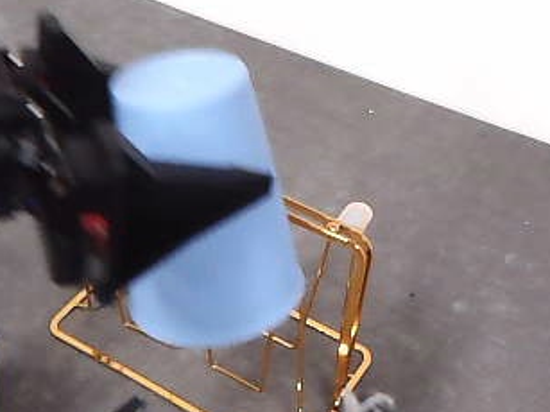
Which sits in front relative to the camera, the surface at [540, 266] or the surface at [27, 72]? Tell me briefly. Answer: The surface at [27, 72] is closer to the camera.
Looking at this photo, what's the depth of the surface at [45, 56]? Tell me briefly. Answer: Roughly 0.323 metres.
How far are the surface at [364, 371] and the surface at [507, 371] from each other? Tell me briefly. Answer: About 0.113 metres.
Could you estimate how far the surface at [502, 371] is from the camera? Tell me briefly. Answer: 0.625 metres.
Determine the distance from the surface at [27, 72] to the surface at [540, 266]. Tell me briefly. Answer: Roughly 0.528 metres in a straight line.
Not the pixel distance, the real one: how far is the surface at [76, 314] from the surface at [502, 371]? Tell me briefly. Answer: That's roughly 0.338 metres.
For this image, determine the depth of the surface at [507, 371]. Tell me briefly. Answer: About 0.625 metres from the camera.
